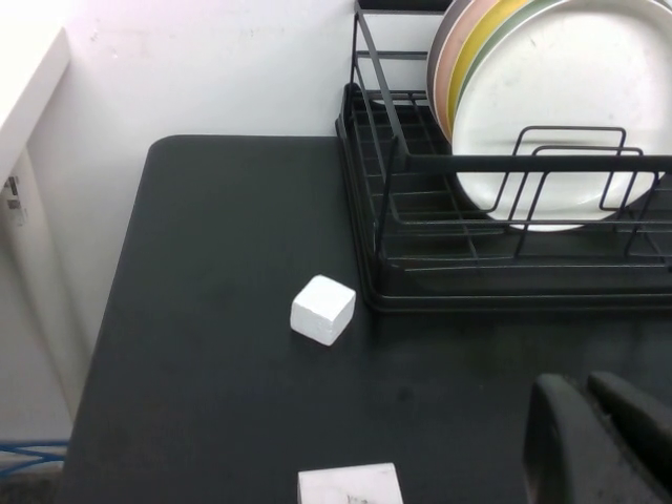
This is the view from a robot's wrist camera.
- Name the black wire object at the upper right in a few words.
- A dish rack
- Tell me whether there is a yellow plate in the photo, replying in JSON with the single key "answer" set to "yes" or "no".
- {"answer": "yes"}
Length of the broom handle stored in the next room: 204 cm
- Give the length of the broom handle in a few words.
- 204 cm
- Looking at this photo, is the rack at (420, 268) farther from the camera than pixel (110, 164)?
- Nope
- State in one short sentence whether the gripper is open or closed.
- The gripper looks closed.
